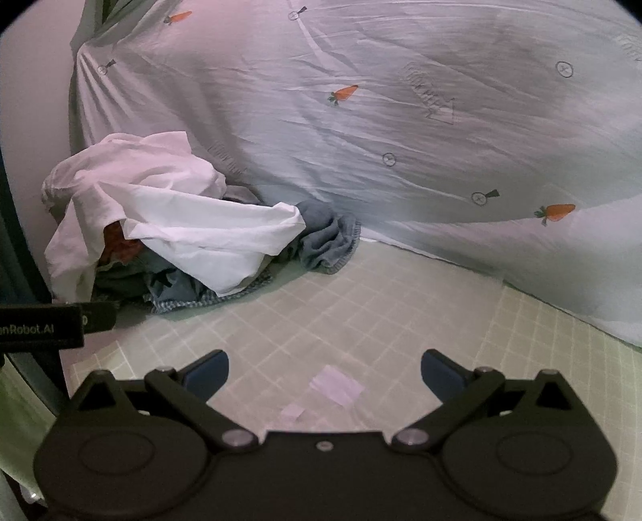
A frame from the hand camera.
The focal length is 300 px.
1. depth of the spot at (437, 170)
49.0cm
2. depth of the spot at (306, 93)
56.4cm
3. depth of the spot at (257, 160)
67.3cm
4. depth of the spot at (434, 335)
40.1cm
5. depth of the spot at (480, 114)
39.2cm
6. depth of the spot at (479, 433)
5.2cm
